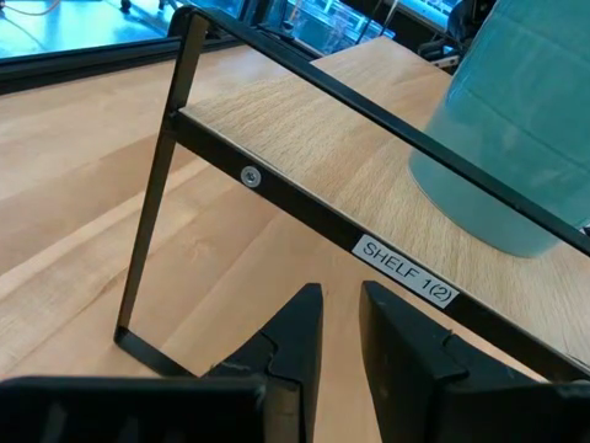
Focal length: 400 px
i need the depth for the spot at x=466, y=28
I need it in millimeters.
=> Somewhere near 559 millimeters.
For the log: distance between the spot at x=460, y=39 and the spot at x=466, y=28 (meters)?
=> I get 0.017 meters.
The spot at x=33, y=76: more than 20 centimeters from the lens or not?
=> yes
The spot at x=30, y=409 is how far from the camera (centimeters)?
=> Estimated at 3.5 centimeters.
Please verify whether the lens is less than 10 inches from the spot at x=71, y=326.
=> yes
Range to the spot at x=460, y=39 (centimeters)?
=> Close to 56.2 centimeters.
